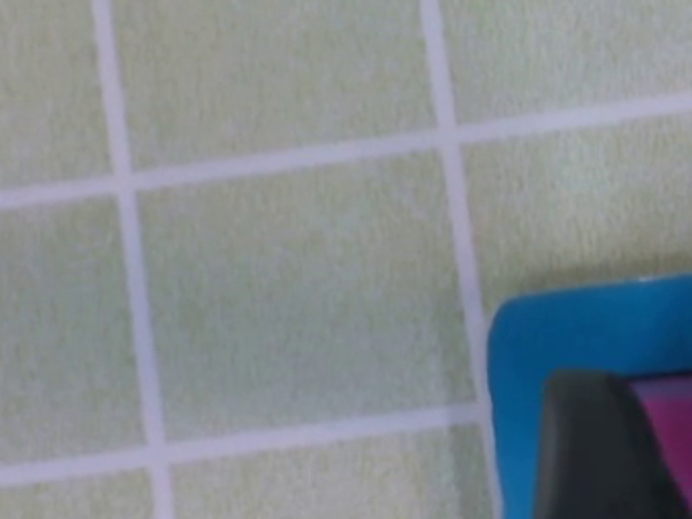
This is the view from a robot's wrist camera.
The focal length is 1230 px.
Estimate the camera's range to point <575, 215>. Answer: About 17.1 centimetres
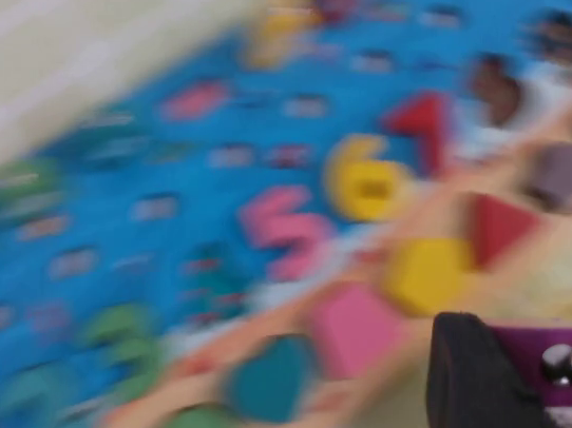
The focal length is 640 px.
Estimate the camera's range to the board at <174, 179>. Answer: About 30.8 centimetres
